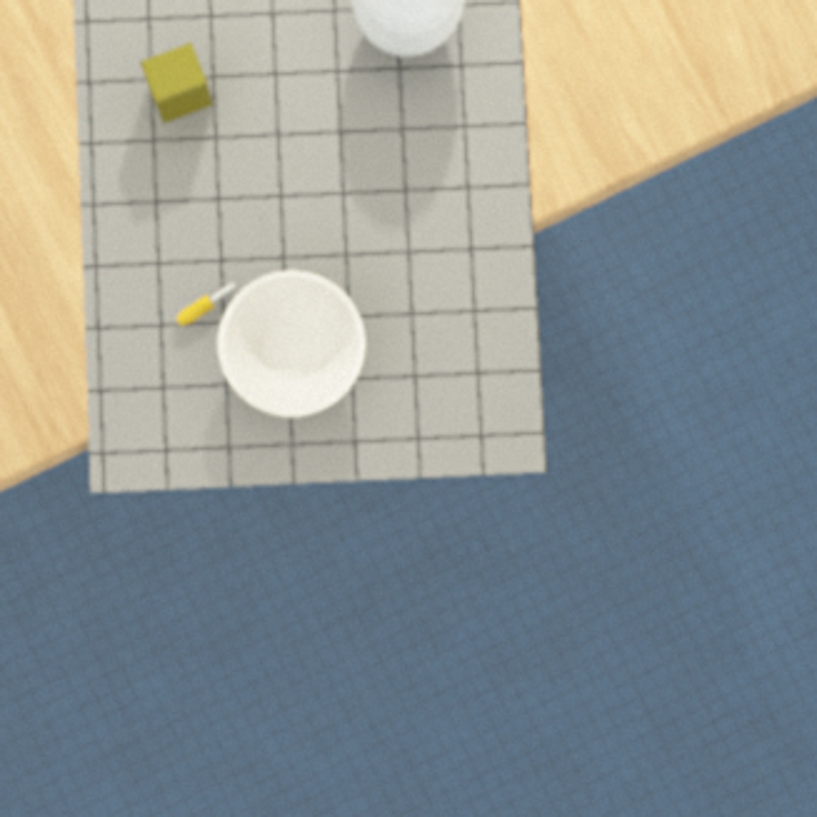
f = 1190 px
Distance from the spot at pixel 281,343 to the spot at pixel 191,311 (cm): 5.8
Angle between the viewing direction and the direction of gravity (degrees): 9
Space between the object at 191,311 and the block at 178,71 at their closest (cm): 10.9
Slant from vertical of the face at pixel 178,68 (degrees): 90
